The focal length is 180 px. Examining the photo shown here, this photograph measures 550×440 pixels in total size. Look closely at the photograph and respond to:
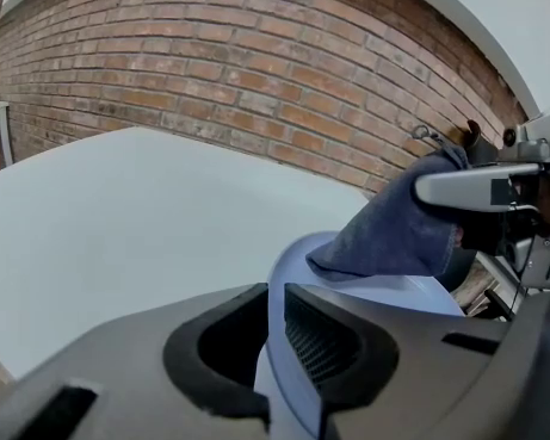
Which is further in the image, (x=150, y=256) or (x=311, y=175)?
(x=311, y=175)

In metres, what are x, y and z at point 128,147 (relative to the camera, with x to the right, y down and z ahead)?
(-0.366, -0.169, 0.350)

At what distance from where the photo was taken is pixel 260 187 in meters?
0.385

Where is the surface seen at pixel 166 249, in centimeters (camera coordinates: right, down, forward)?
(-12.3, 3.6, 18.9)

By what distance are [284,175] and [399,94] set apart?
456 millimetres

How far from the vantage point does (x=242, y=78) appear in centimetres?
41.8

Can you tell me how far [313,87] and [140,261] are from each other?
0.559 m

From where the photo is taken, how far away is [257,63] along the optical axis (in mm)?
395

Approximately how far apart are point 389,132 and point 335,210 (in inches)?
14.08

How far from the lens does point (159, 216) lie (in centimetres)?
22.4

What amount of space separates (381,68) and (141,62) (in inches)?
30.31

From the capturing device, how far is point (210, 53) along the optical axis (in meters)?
0.375

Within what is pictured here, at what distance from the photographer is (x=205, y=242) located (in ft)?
0.724

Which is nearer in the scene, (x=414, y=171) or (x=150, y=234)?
(x=414, y=171)

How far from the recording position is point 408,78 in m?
0.378

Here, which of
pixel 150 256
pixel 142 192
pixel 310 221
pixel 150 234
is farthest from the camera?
pixel 310 221

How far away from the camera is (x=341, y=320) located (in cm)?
6.6
